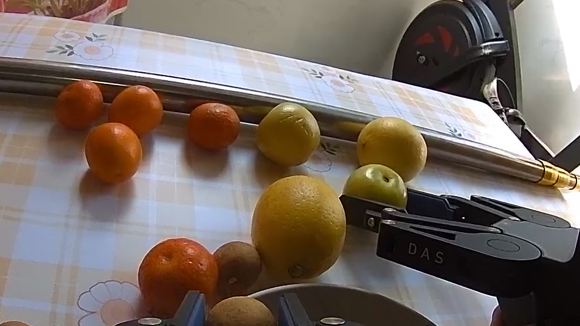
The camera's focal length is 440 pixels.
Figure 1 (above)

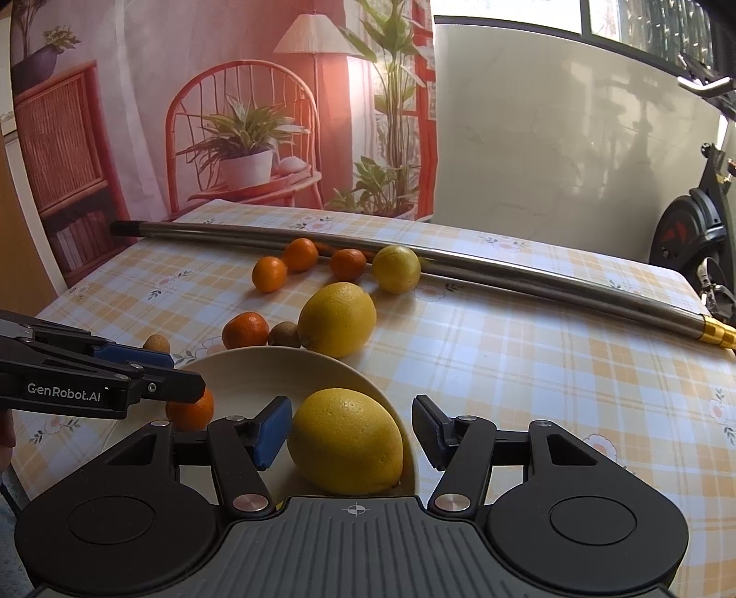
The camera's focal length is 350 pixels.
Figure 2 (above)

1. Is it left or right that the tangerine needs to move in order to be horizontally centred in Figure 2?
right
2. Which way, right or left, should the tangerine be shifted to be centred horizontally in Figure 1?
right
